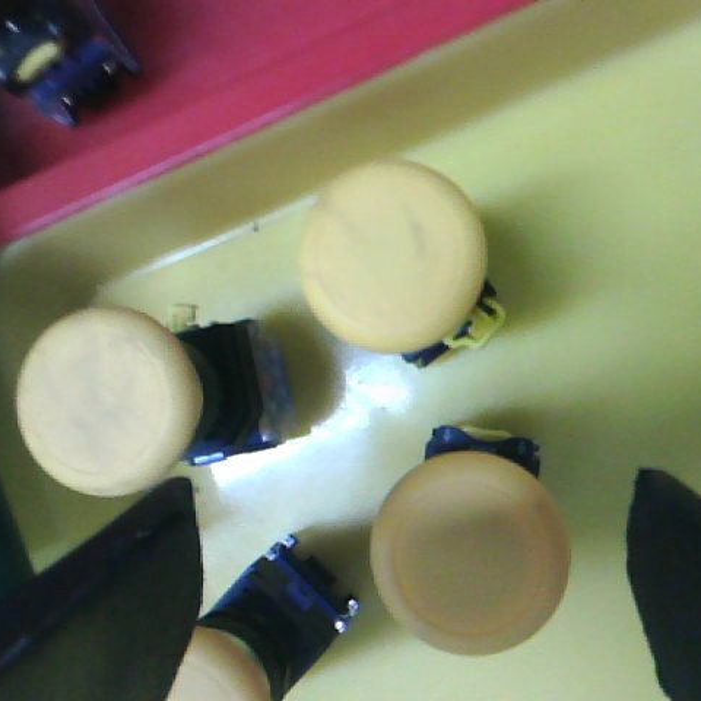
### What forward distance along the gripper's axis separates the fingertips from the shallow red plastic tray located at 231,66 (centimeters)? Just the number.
14.4

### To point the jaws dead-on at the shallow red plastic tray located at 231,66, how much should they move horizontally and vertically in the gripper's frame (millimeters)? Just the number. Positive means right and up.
[-61, 70]

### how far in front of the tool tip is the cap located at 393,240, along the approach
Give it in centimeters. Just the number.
4.5

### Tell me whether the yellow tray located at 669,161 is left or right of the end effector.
right

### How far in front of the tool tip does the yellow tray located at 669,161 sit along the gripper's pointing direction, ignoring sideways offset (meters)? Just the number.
0.119

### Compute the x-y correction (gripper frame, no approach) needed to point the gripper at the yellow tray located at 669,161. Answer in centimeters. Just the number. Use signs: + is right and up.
[7.1, 4.4]

